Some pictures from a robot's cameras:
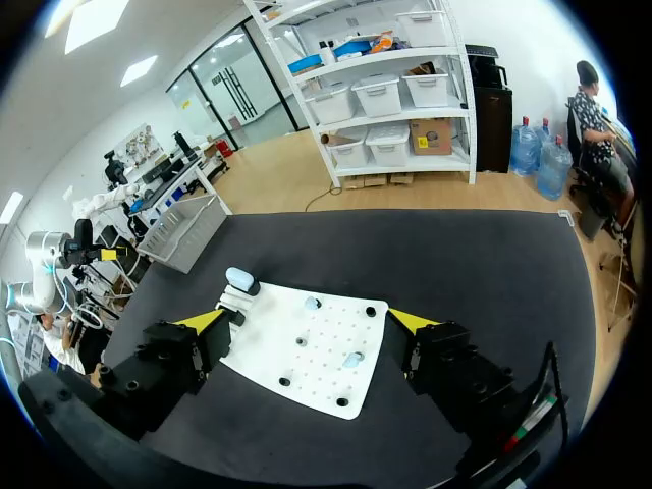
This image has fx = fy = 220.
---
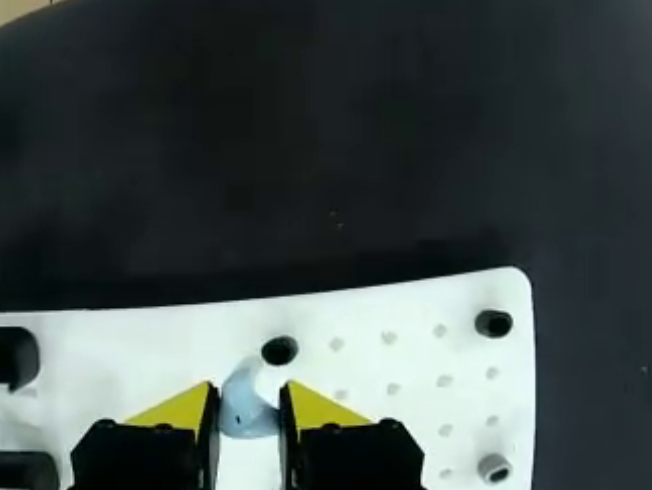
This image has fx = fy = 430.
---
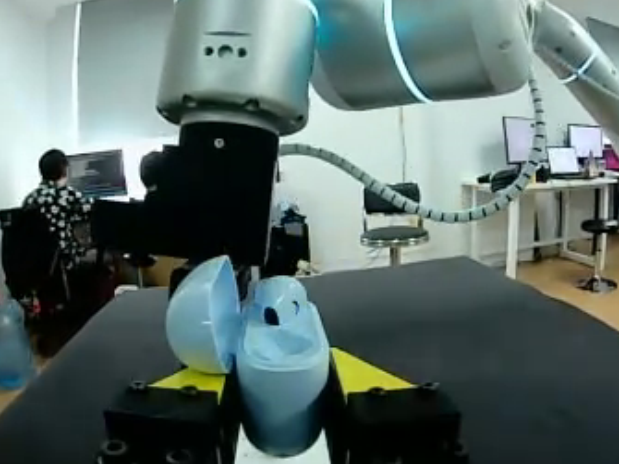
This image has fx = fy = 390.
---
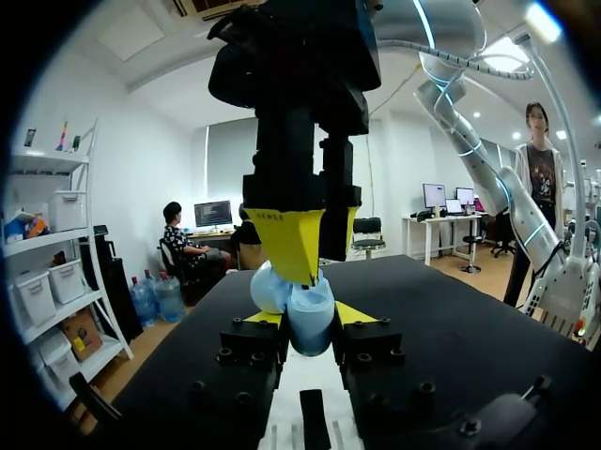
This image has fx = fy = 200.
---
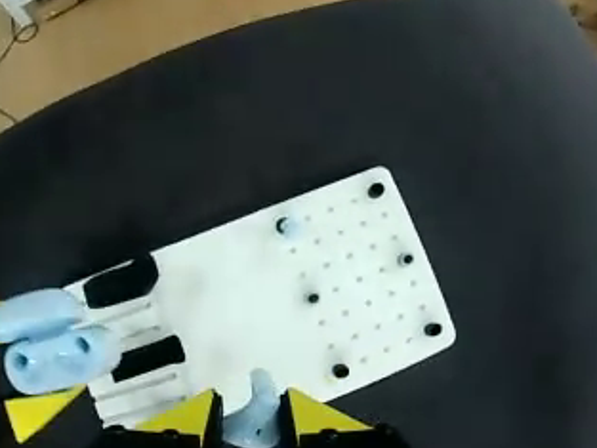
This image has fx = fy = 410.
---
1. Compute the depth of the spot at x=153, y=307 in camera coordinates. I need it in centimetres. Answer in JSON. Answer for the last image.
{"answer_cm": 29.8}
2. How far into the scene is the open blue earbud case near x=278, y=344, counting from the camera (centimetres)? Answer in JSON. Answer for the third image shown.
{"answer_cm": 10.5}
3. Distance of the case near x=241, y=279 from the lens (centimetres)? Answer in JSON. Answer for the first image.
{"answer_cm": 32.2}
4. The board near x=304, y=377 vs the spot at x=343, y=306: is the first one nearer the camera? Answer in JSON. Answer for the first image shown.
{"answer": true}
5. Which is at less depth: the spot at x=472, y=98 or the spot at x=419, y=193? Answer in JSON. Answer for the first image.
{"answer": "spot at x=472, y=98"}
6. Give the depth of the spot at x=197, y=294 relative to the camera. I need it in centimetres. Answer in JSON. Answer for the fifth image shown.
{"answer_cm": 30.2}
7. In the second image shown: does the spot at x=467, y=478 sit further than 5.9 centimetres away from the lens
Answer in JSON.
{"answer": true}
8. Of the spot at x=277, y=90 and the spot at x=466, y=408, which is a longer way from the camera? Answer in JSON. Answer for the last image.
{"answer": "spot at x=277, y=90"}
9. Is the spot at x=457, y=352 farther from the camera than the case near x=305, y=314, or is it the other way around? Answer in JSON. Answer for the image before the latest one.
{"answer": "spot at x=457, y=352"}
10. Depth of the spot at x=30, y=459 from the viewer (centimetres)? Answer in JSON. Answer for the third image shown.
{"answer_cm": 21.4}
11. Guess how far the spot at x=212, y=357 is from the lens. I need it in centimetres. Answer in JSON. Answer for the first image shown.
{"answer_cm": 7.5}
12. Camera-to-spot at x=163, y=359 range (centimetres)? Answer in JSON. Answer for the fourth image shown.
{"answer_cm": 19.8}
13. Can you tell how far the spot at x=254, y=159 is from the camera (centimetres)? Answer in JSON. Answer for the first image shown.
{"answer_cm": 322.1}
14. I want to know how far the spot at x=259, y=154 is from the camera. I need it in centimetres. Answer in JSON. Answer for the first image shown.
{"answer_cm": 333.6}
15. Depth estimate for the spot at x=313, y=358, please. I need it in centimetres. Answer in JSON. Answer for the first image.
{"answer_cm": 24.4}
